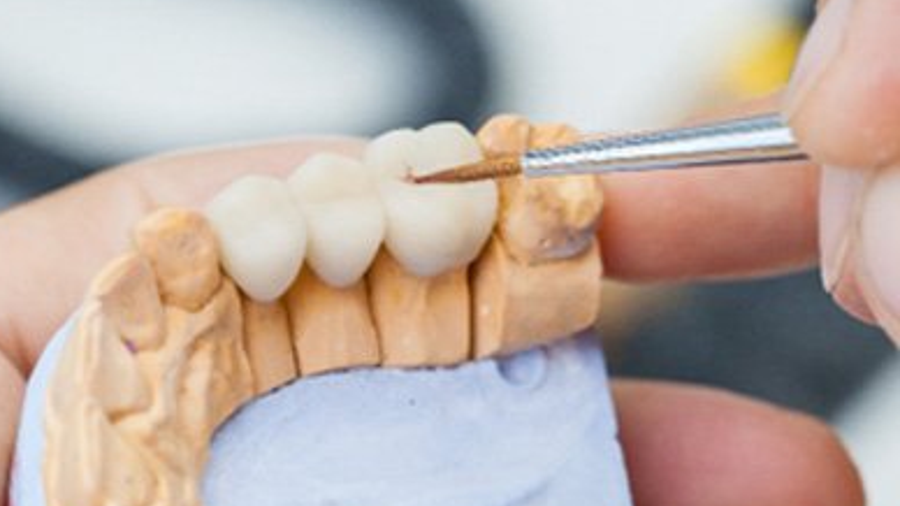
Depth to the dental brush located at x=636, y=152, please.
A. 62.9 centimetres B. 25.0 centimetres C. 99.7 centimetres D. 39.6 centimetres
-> B
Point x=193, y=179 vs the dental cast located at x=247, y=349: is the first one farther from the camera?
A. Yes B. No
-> A
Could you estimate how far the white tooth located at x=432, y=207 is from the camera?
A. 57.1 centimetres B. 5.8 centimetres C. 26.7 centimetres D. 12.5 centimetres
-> C
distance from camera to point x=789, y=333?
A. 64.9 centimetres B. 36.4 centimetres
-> B
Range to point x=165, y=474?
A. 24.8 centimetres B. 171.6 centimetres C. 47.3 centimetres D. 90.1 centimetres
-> A
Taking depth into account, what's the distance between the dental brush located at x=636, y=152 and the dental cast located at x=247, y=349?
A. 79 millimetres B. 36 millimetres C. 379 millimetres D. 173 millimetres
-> B
